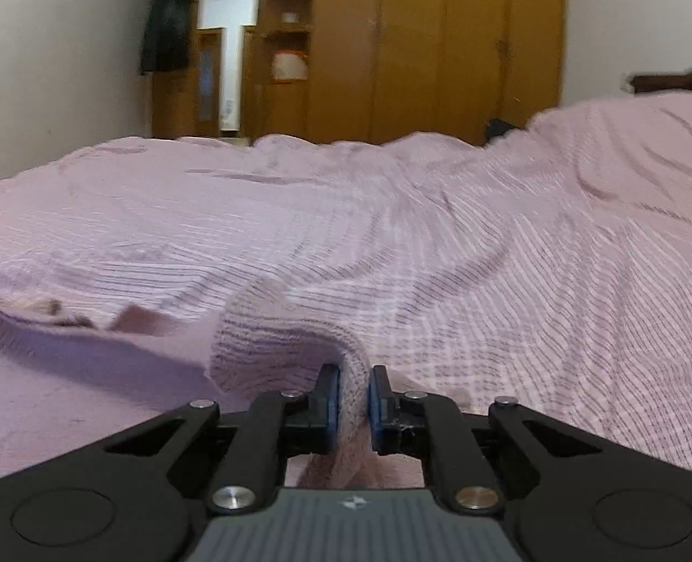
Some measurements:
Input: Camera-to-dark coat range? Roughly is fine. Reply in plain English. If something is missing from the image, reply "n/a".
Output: 2.2 metres, roughly.
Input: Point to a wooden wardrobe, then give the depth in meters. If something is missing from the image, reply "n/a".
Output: x=441, y=39, 2.3 metres
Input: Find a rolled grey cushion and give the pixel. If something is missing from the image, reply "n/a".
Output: n/a
